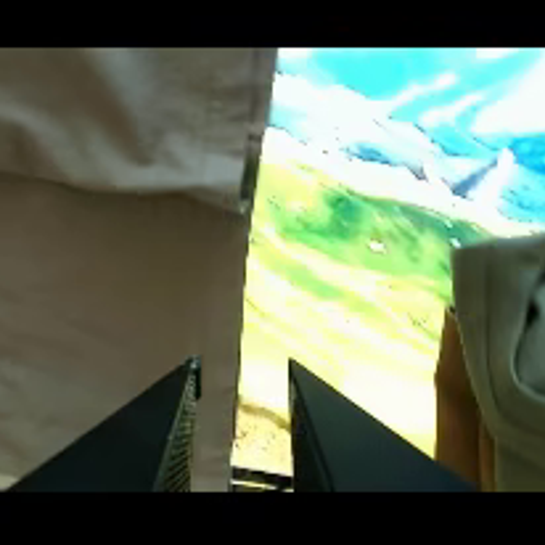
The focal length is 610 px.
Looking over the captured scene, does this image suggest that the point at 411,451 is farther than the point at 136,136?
No

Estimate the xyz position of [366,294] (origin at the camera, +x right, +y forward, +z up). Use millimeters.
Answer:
(55, 360, -13)

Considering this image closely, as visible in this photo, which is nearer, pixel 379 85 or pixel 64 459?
pixel 64 459

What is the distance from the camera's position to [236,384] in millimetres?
371

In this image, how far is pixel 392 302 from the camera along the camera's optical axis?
1.177ft

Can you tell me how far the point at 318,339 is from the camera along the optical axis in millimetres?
365

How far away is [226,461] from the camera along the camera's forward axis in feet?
1.257

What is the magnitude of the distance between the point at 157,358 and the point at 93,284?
0.060 m

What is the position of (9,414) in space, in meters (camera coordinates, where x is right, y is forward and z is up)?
(-0.171, 0.381, -0.092)

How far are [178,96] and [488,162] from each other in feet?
0.576

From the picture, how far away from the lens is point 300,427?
13.9 cm

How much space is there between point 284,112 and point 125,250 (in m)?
0.122

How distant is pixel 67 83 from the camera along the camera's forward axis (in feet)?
1.144

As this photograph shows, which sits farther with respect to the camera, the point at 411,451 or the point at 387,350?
the point at 387,350

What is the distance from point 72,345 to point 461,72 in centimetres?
27.4

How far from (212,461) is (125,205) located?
6.74 inches

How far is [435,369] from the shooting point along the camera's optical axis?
36.2 centimetres

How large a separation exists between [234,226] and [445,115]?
0.131 meters

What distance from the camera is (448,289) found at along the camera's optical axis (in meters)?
0.355

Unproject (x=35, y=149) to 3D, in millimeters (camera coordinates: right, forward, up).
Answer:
(-139, 351, 72)

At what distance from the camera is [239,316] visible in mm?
363
